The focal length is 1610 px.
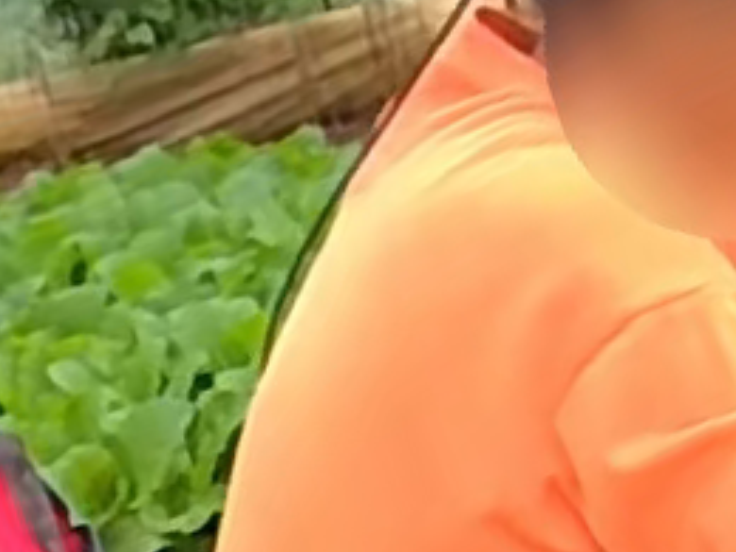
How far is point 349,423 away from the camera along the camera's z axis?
2.709 ft

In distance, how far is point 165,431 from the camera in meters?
1.894

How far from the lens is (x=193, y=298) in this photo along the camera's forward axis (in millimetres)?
2261

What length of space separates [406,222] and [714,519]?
212 mm

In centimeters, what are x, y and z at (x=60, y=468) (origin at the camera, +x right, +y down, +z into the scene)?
(-35.4, 22.6, 193.2)

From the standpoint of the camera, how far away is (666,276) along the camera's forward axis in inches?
29.35

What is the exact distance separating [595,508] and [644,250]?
13.0 centimetres

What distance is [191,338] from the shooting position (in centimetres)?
213.9

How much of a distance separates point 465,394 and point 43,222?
2084mm

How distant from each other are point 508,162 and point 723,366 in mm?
141

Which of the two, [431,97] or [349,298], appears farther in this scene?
[431,97]

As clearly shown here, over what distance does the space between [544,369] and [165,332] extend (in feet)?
4.740

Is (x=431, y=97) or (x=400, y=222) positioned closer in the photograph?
(x=400, y=222)

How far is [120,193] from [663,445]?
2217mm

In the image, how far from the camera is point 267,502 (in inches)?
34.49

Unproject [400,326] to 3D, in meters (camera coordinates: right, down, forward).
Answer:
(0.016, 0.025, 0.796)

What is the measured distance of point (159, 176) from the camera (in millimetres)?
2921

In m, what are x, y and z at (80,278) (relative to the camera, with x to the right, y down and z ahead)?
(-0.425, 0.006, 2.495)

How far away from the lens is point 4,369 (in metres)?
2.240

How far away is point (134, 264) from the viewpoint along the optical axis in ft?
8.082
